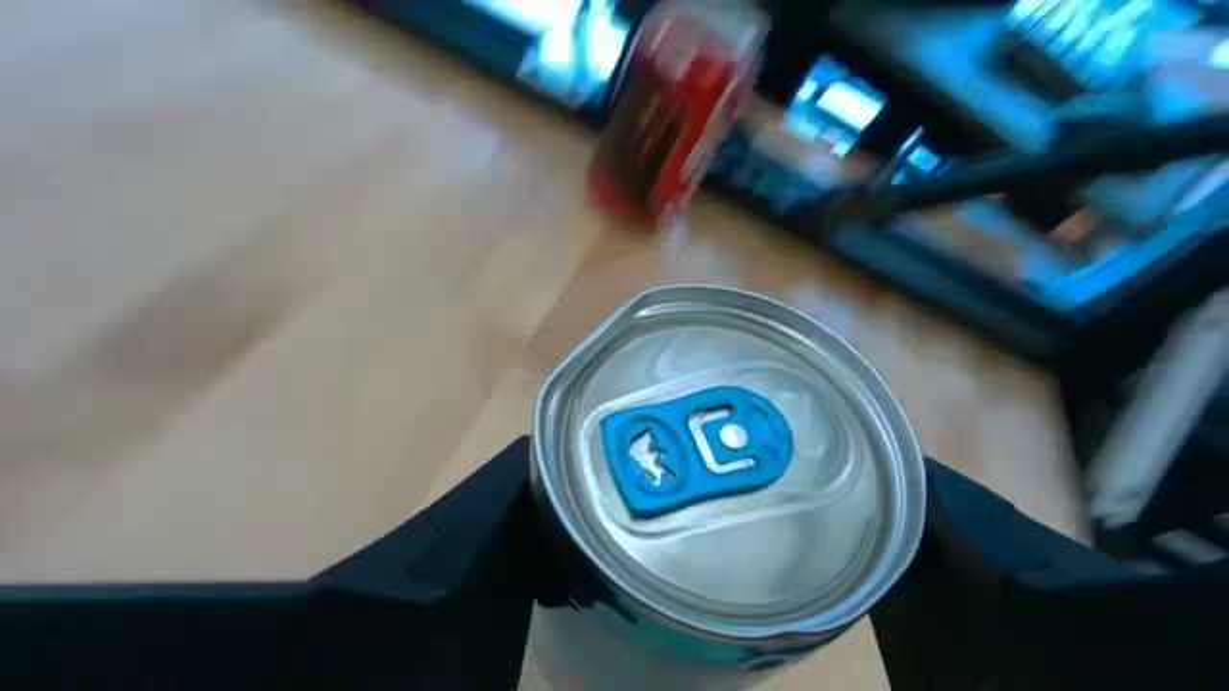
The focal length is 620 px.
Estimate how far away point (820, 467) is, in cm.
8.6
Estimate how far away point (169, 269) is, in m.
0.265
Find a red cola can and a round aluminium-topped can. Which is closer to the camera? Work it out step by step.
Red cola can: at (694, 60), depth ≈ 30.1 cm
Round aluminium-topped can: at (732, 473), depth ≈ 8.3 cm
Comparison: 8.3 < 30.1
Closer: round aluminium-topped can
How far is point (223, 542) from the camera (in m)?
0.208
